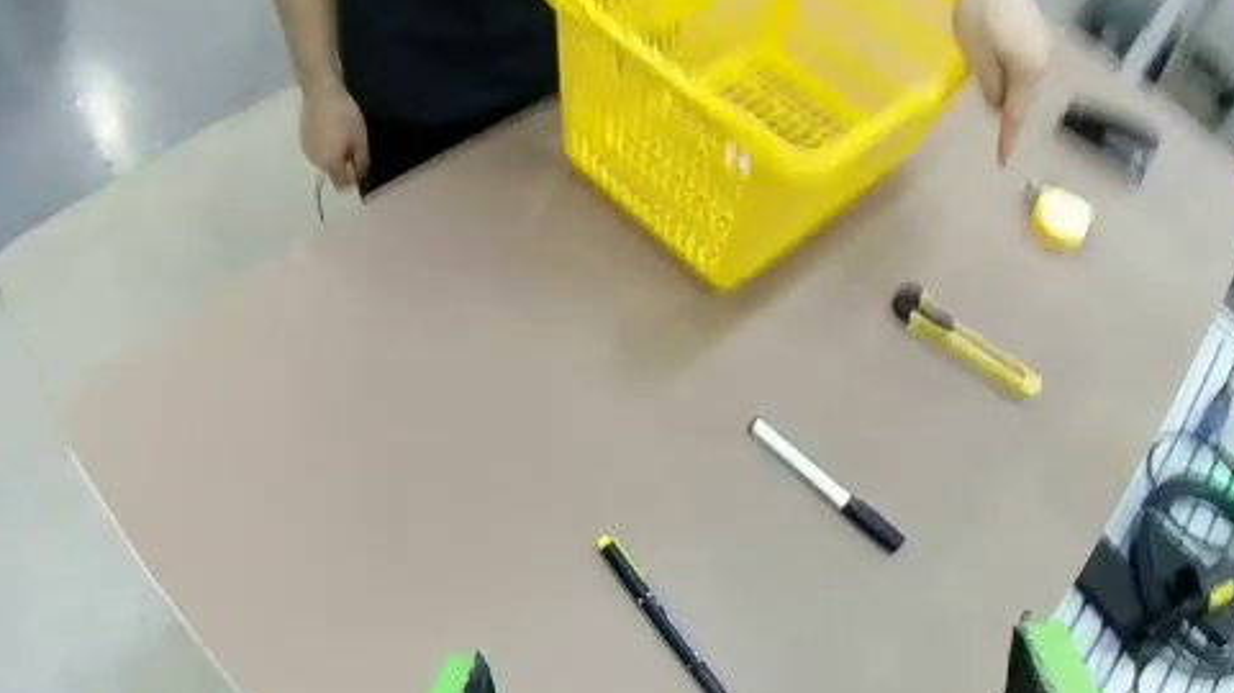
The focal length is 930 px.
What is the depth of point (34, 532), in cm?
127.2
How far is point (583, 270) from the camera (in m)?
0.700
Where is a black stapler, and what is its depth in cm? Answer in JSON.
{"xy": [1114, 134], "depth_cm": 94.5}
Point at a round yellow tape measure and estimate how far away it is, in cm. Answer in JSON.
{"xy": [1060, 214], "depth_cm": 84.9}
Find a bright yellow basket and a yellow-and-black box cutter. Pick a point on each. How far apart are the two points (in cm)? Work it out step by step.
Bright yellow basket: at (745, 68), depth ≈ 87.4 cm
Yellow-and-black box cutter: at (965, 340), depth ≈ 74.5 cm
Offset in the image plane ≈ 32.0 cm
Depth offset = 87.4 − 74.5 = 12.9 cm
Total distance = √(offset in the image plane² + depth offset²) = √(32.0² + 12.9²) = 34.5 cm
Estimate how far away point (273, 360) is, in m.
0.598
